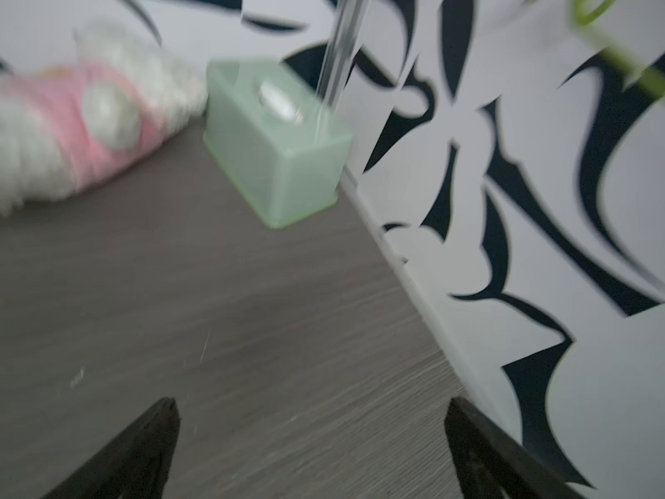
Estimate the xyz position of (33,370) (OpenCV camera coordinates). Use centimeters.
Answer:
(-22.8, 8.6, 19.9)

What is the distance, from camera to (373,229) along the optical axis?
40.9cm

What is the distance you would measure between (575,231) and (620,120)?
0.296 ft

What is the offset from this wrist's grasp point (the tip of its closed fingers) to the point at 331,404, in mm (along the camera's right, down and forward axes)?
(3, 80, 158)

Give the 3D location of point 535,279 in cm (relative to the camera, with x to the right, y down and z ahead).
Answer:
(21.8, 3.0, 31.3)

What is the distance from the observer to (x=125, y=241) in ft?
0.91

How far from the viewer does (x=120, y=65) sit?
0.928 feet

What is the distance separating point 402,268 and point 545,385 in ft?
0.63

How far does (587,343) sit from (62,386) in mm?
461

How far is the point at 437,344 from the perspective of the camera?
1.071 feet

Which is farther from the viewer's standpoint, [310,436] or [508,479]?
[310,436]

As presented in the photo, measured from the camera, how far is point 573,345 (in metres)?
0.29

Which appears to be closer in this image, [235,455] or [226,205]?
[235,455]

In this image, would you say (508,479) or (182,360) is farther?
(182,360)

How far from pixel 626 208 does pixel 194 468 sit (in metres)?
0.39

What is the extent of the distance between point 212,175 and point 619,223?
1.400 ft

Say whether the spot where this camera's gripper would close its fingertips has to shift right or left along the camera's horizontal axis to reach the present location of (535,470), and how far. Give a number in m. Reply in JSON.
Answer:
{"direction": "right", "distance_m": 0.047}

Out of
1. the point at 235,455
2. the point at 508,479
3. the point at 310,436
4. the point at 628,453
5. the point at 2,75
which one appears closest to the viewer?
the point at 508,479

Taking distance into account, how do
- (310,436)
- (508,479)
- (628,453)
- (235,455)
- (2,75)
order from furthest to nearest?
(2,75) → (628,453) → (310,436) → (235,455) → (508,479)

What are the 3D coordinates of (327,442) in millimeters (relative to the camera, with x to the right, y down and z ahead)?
(-5, 152, 234)

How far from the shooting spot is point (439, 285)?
15.81 inches

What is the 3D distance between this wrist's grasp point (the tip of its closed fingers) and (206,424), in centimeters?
17.2

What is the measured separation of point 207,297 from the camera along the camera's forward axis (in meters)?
0.27

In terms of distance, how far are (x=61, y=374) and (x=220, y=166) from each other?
26.7 cm

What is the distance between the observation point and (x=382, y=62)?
414 millimetres

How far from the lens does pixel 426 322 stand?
0.34 m

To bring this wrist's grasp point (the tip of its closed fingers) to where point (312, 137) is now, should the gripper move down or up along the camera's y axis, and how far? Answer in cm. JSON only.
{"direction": "up", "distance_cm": 16.9}
